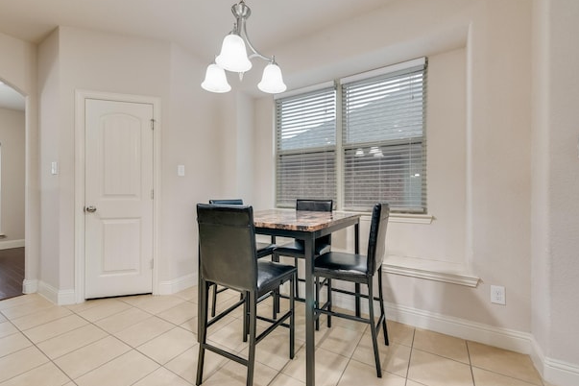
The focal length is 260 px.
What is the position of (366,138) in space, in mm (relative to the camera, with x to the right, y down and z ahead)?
(808, -568, 2695)

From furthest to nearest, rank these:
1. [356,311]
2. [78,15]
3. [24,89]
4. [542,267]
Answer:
[24,89] > [78,15] > [356,311] > [542,267]

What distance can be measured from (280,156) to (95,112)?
6.65 ft

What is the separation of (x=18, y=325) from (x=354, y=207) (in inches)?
124

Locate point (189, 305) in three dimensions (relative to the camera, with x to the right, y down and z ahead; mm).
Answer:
(-968, 1097, 2536)

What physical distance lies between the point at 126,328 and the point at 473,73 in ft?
11.0

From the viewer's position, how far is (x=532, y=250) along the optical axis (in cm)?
172

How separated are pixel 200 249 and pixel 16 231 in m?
6.06

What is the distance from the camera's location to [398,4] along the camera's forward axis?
2.19m

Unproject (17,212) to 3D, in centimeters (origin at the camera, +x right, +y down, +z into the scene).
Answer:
(-534, 39, 515)

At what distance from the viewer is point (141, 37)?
275 cm

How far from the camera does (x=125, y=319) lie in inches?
89.9

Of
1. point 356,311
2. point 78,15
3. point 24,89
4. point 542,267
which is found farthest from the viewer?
point 24,89

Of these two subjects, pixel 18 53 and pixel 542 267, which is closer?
pixel 542 267

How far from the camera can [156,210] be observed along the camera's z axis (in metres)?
2.82

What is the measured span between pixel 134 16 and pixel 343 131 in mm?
2304

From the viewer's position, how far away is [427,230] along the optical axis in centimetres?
233

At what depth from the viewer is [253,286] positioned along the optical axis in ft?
4.43

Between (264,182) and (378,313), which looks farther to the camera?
(264,182)

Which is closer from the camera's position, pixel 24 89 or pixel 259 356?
pixel 259 356

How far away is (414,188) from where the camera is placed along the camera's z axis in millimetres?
2427

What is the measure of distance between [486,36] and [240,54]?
1.77m

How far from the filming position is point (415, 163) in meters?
2.43
